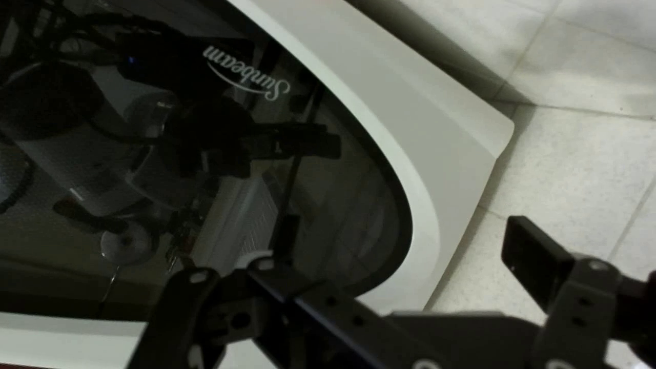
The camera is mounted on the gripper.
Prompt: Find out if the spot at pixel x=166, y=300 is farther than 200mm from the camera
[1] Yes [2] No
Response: 2

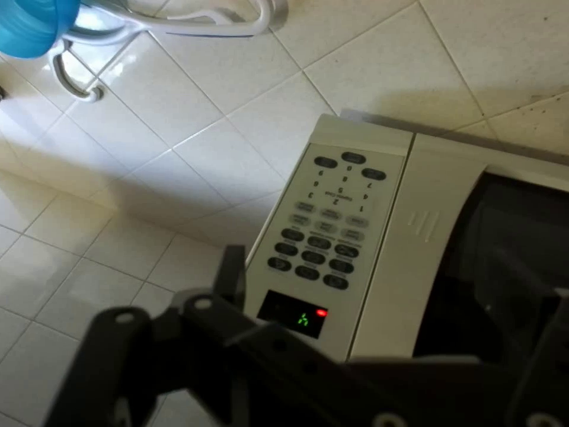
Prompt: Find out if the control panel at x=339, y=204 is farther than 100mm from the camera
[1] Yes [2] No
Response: 1

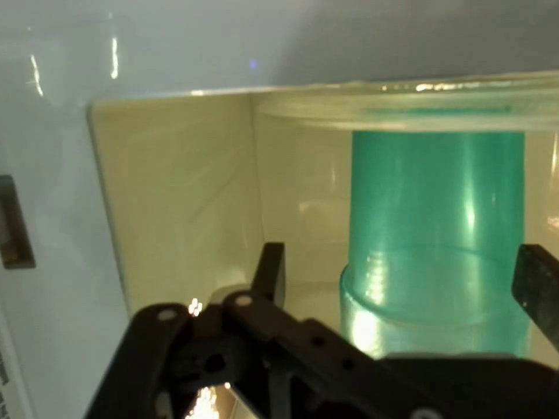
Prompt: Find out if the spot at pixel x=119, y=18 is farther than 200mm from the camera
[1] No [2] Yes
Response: 1

